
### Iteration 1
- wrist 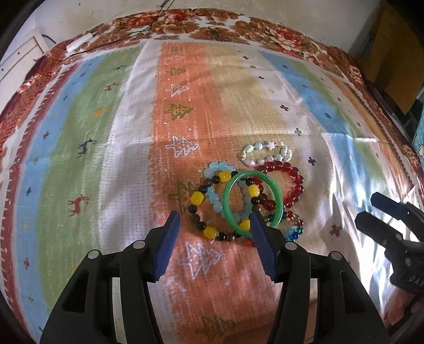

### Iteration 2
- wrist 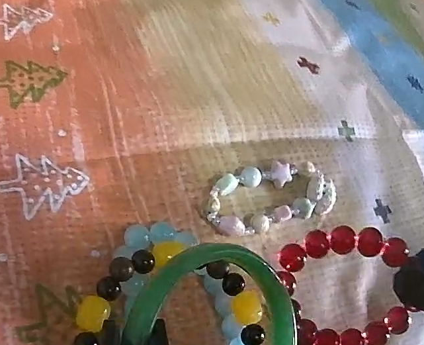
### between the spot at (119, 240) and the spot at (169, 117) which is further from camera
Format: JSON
{"answer": "spot at (169, 117)"}

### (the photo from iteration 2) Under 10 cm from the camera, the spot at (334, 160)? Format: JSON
{"answer": false}

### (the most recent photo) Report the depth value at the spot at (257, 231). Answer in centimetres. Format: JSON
{"answer_cm": 19.6}

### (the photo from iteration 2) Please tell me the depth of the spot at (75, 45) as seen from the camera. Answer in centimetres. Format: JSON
{"answer_cm": 23.2}

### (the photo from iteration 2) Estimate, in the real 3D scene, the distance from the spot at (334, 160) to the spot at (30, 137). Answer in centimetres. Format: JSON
{"answer_cm": 17.5}

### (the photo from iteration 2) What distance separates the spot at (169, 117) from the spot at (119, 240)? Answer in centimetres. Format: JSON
{"answer_cm": 7.9}

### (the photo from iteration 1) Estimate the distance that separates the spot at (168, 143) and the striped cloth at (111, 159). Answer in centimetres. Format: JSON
{"answer_cm": 7.9}

